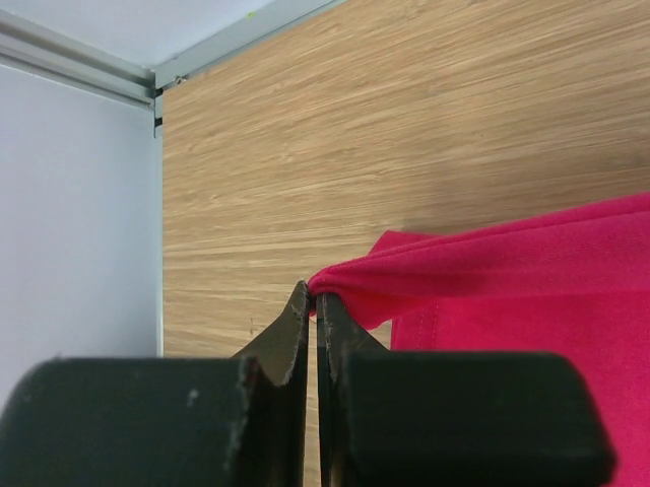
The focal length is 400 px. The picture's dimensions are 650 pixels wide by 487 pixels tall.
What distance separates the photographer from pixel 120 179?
39.3cm

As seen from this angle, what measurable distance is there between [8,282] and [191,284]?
14.8 centimetres

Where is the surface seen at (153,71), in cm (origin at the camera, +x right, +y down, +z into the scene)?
(-16.9, -17.1, 38.8)

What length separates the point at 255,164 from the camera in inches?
11.00

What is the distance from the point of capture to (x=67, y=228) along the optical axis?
0.353 meters

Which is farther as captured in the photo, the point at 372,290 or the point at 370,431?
the point at 372,290

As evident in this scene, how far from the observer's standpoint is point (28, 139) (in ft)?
1.086

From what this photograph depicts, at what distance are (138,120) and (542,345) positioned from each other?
0.410 meters

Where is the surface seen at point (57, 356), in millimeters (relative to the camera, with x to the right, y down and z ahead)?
(-235, 97, 344)

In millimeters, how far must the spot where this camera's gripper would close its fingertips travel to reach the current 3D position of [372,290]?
24

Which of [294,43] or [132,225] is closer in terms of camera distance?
[294,43]

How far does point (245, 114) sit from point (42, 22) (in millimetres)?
187

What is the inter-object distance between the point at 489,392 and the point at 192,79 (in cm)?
35.4

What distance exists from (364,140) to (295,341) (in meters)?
0.161

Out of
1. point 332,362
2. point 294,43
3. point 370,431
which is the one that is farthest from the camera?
point 294,43

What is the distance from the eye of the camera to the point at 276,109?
269 mm

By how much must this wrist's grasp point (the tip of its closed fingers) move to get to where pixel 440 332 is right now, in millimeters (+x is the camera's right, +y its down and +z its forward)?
(60, 24, 47)

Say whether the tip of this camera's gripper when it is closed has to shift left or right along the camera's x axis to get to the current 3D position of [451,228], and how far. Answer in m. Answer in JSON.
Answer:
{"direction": "right", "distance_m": 0.065}

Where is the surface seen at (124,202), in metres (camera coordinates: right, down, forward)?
(-0.201, -0.043, 0.395)

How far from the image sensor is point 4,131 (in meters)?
0.318

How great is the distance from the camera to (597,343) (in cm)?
15.9

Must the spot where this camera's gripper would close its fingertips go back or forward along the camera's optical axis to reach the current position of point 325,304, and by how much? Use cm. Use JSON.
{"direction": "back", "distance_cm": 2.7}

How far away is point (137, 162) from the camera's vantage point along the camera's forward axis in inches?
15.98

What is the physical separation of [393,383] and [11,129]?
404 millimetres

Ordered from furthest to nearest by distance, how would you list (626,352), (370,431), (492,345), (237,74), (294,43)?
(237,74)
(294,43)
(492,345)
(626,352)
(370,431)

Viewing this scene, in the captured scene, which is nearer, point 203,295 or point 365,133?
point 365,133

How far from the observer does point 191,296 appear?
318 millimetres
